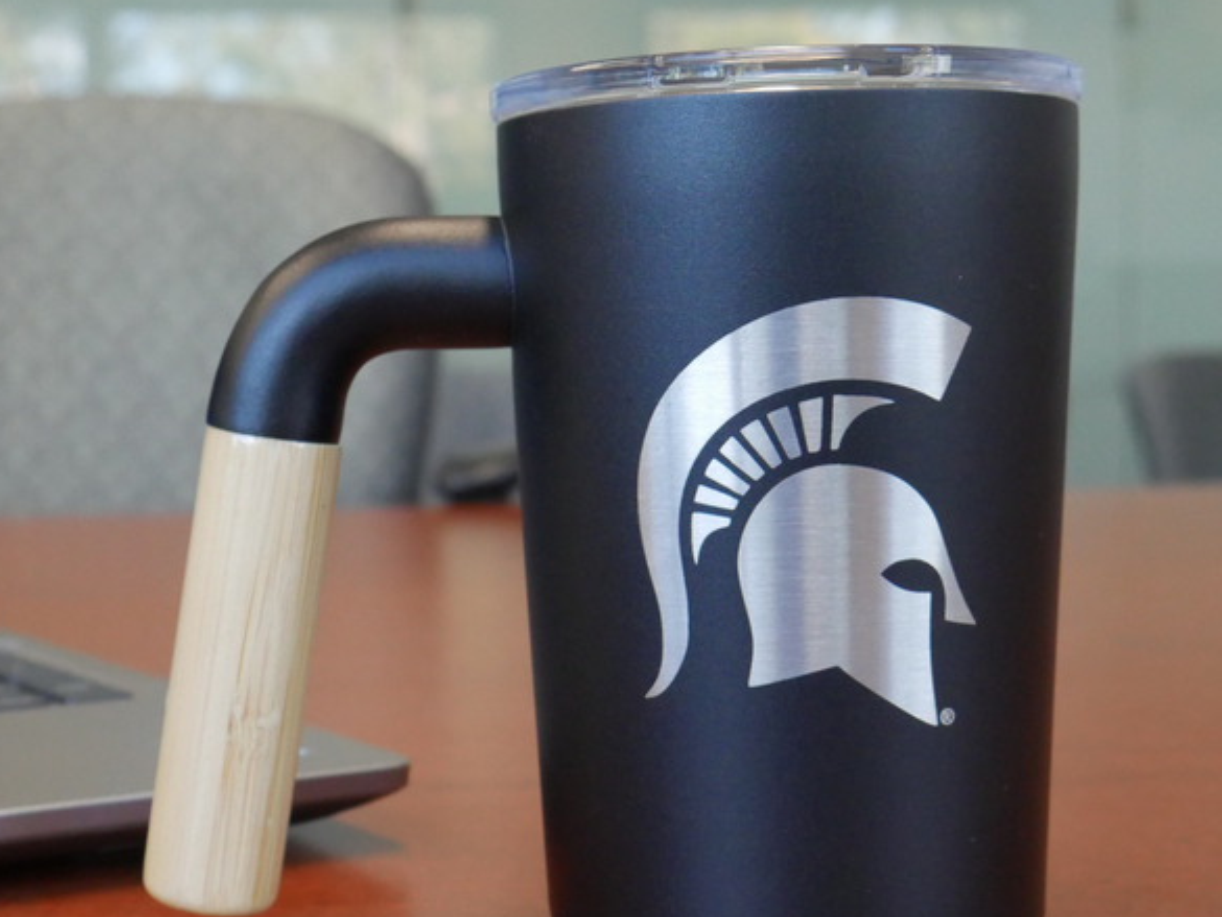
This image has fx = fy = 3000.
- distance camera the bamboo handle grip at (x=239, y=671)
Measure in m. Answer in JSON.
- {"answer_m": 0.491}
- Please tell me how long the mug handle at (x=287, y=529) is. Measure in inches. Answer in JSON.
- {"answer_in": 4.6}
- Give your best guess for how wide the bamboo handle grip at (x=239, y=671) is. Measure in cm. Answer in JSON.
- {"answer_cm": 2.2}
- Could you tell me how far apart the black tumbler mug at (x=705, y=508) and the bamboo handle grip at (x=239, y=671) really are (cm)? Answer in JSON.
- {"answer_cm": 8.3}
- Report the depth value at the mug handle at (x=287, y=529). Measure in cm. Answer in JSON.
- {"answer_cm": 49.0}
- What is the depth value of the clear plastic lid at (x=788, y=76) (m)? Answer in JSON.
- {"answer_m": 0.458}
